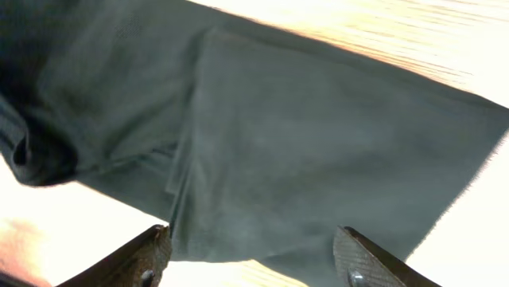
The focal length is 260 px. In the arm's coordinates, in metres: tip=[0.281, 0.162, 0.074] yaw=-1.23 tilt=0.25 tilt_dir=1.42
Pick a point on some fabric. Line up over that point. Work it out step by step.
Fabric: at (269, 139)
Where the gripper would land: (281, 154)
Error right in the image: about -0.009 m
Error up in the image: about 0.011 m
Image right, in the arm's axes = (cos(yaw), sin(yaw)) = (cos(-1.23), sin(-1.23)) = (0.334, -0.942)
Image up, in the arm's axes = (-sin(yaw), cos(yaw)) = (0.942, 0.334)
Move = error right * image right + error up * image up = -0.009 * (0.334, -0.942) + 0.011 * (0.942, 0.334) = (0.007, 0.012) m
Goal = tip + move = (0.281, 0.162) + (0.007, 0.012) = (0.288, 0.174) m
Length of the move = sqrt(0.007^2 + 0.012^2) = 0.014 m
Lined up to begin with (within 0.02 m)? 0.014 < 0.02, so yes
